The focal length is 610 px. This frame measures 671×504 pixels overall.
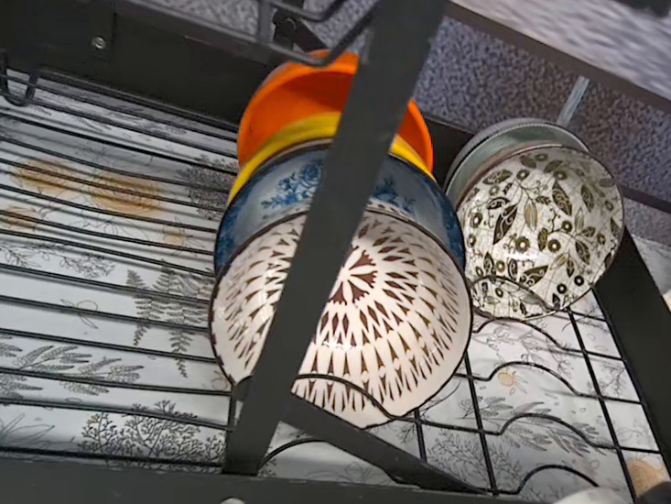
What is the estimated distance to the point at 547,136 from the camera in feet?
1.230

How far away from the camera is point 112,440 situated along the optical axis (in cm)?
28.3

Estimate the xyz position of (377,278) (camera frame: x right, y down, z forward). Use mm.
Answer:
(23, 13, 310)

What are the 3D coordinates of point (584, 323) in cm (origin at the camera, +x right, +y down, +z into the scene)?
(18.6, 4.9, 43.3)

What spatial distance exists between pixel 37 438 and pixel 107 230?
0.416 ft

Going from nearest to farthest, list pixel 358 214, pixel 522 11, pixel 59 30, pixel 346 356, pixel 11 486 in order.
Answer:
pixel 358 214, pixel 11 486, pixel 346 356, pixel 59 30, pixel 522 11

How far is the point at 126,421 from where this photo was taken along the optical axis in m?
0.291

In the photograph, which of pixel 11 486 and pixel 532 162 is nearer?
pixel 11 486

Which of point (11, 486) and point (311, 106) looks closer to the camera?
point (11, 486)

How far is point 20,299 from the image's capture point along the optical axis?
0.323 meters

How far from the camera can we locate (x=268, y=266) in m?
0.271

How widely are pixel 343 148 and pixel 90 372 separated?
21.3 centimetres

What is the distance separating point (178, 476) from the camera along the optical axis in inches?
7.86

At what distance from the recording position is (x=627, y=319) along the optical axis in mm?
385

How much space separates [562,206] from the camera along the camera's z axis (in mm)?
410

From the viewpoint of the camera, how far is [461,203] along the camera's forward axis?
36.2 centimetres

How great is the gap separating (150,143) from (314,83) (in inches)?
5.83

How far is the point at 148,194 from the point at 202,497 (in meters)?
0.232

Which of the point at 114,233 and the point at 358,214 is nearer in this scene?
the point at 358,214

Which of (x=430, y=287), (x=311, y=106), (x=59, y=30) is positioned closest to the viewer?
(x=430, y=287)

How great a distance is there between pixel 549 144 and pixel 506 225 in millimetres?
72

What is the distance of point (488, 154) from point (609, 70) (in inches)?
8.70

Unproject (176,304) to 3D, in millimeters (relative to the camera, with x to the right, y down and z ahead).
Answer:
(-79, 28, 349)
